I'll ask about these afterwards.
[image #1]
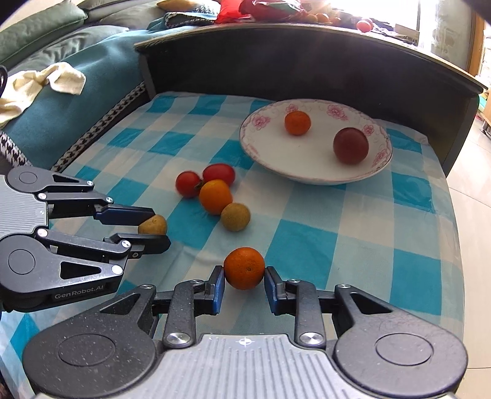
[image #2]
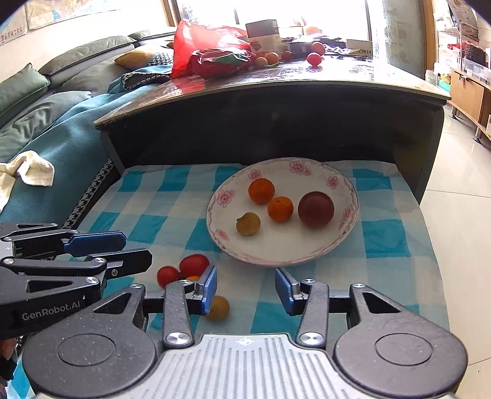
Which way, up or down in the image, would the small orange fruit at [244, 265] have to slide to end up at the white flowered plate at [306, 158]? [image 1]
Up

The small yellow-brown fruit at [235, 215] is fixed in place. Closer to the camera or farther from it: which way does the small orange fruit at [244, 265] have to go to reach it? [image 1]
Farther

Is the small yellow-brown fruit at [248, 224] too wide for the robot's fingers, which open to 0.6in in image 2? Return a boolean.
True

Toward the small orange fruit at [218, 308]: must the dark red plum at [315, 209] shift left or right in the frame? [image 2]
Left

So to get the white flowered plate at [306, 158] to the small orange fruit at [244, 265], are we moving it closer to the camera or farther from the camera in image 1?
Closer

